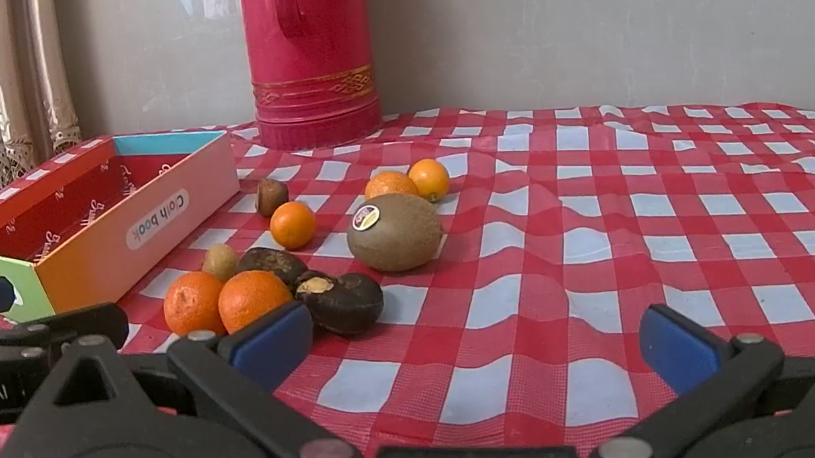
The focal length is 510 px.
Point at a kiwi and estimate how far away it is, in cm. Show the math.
Position in the image: (397, 237)
Edges: (353, 217), (437, 248)
Span in the image = sqrt((437 - 353)^2 + (248 - 217)^2) = 90 px
True span ≈ 5.1 cm
Distance from the camera = focal length * true span / span in the image = 510 * 5.1 / 90 = 28.9 cm
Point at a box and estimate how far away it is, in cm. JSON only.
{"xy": [69, 209], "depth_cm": 36.5}
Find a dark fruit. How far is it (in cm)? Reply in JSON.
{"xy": [345, 304], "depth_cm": 23.4}
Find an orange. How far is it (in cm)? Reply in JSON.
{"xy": [250, 295], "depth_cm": 21.9}
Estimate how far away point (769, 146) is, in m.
0.447
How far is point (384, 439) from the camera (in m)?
0.182
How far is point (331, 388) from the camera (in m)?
0.210
